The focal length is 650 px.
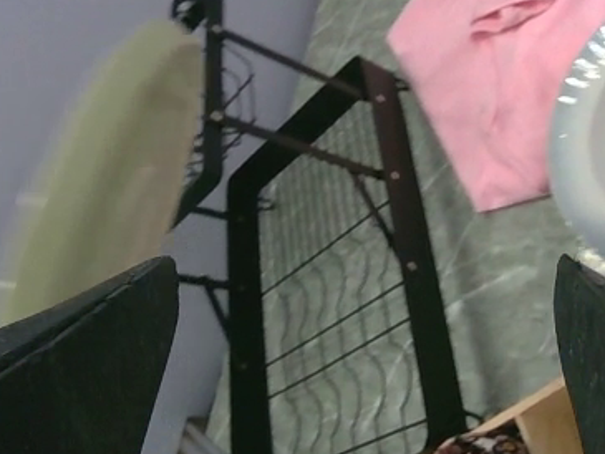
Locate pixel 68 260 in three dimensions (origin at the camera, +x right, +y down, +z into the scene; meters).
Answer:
(-0.080, 0.011, 0.237)

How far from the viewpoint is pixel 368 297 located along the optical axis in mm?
656

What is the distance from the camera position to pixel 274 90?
953 millimetres

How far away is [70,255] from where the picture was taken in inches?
9.34

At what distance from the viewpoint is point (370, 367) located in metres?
0.629

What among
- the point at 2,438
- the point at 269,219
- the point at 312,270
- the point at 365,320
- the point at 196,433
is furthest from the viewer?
the point at 196,433

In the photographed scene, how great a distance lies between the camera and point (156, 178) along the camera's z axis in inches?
11.02

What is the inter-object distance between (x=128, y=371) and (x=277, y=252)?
708 mm

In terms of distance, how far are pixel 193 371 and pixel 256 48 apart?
1.754 feet

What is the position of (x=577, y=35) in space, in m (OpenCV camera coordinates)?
(0.225, -0.157, 0.503)

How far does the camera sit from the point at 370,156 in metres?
0.718

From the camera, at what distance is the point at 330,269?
0.720 metres

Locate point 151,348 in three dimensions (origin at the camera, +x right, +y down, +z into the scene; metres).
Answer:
(-0.030, 0.025, 0.138)

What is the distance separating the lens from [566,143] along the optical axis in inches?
18.05

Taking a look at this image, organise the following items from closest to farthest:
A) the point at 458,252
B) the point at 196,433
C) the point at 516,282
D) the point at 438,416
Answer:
the point at 438,416 < the point at 516,282 < the point at 458,252 < the point at 196,433

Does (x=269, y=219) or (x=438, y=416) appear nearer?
(x=438, y=416)

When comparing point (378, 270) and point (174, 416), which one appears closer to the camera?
point (378, 270)

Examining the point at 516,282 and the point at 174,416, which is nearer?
the point at 516,282

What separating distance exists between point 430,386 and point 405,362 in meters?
0.089

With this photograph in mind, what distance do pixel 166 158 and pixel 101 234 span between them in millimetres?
52

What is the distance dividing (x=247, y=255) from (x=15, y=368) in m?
0.726

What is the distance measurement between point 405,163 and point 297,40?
0.426 meters

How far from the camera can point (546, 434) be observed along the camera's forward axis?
43.6 cm
